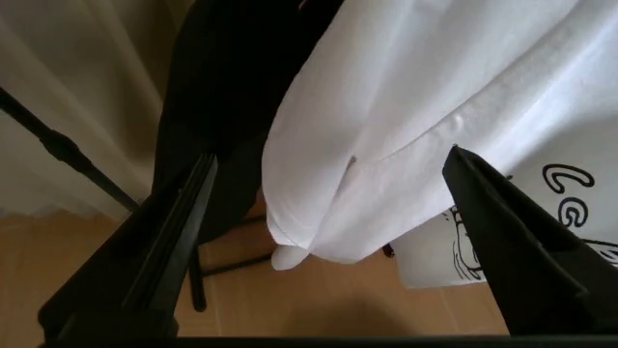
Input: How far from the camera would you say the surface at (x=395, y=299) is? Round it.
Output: 116 cm from the camera.
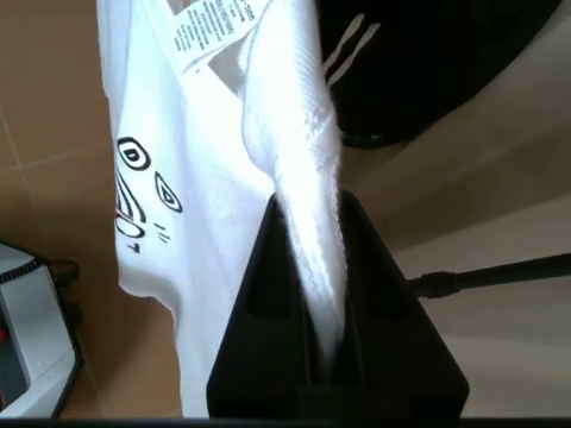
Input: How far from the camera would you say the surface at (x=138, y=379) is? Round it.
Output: 101 cm from the camera.
